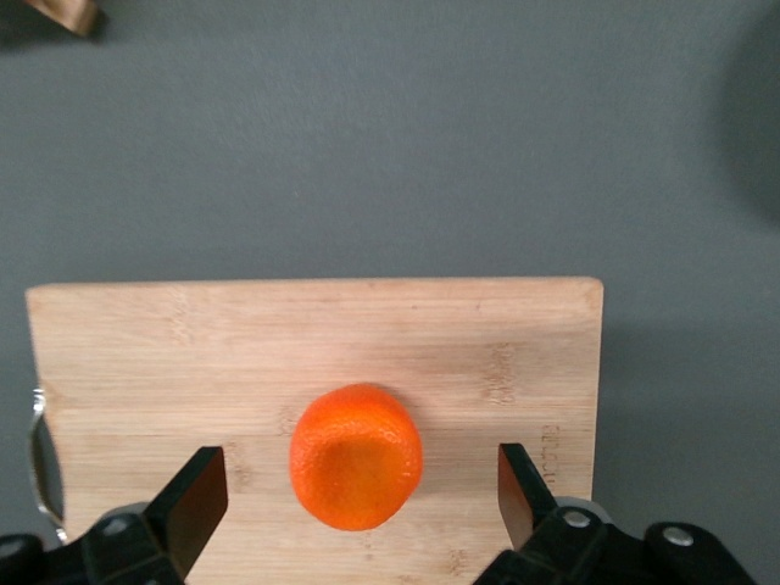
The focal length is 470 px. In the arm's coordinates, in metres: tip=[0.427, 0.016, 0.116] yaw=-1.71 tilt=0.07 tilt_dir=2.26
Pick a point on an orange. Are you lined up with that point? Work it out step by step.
Orange: pixel (356, 447)
Going straight down, the gripper lands at: (380, 400)
Error right in the picture: about -0.011 m
Error up in the picture: about -0.019 m
Picture right, in the arm's axes = (cos(yaw), sin(yaw)) = (cos(-1.71), sin(-1.71)) = (-0.139, -0.990)
Picture up, in the arm's axes = (-sin(yaw), cos(yaw)) = (0.990, -0.139)
Move = error right * picture right + error up * picture up = -0.011 * (-0.139, -0.990) + (-0.019) * (0.990, -0.139) = (-0.017, 0.014) m
Goal = tip + move = (0.427, 0.016) + (-0.017, 0.014) = (0.410, 0.030) m
Distance to move = sqrt((-0.017)^2 + 0.014^2) = 0.022 m
Lined up (within 0.02 m)? 0.022 >= 0.02, so no
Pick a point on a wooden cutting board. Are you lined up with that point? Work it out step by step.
Wooden cutting board: pixel (155, 371)
Going straight down, the gripper lands at: (380, 400)
Error right in the picture: about -0.136 m
Error up in the picture: about 0.005 m
Picture right, in the arm's axes = (cos(yaw), sin(yaw)) = (cos(-1.71), sin(-1.71)) = (-0.139, -0.990)
Picture up, in the arm's axes = (-sin(yaw), cos(yaw)) = (0.990, -0.139)
Move = error right * picture right + error up * picture up = -0.136 * (-0.139, -0.990) + 0.005 * (0.990, -0.139) = (0.024, 0.134) m
Goal = tip + move = (0.427, 0.016) + (0.024, 0.134) = (0.451, 0.150) m
Distance to move = sqrt(0.024^2 + 0.134^2) = 0.136 m
Lined up (within 0.02 m)? 0.136 >= 0.02, so no
